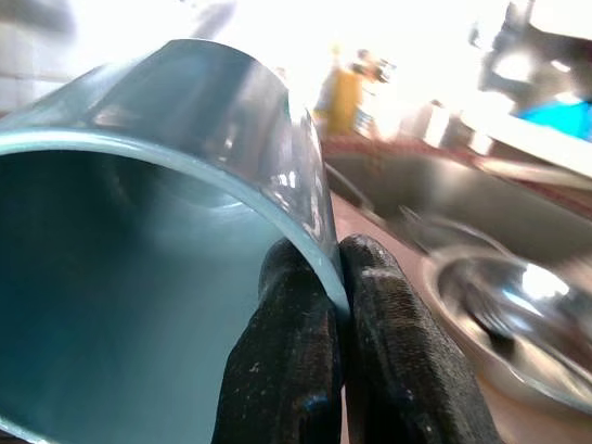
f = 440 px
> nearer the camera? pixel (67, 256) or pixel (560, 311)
pixel (67, 256)
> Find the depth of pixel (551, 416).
220 mm
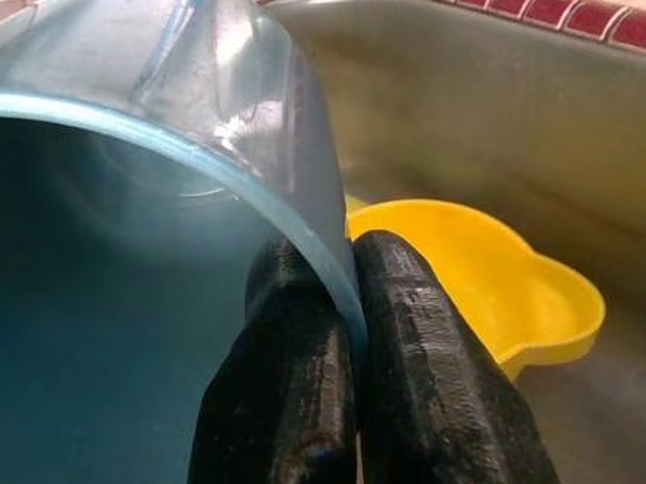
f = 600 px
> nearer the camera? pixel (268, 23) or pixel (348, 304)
pixel (348, 304)
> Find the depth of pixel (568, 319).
246 mm
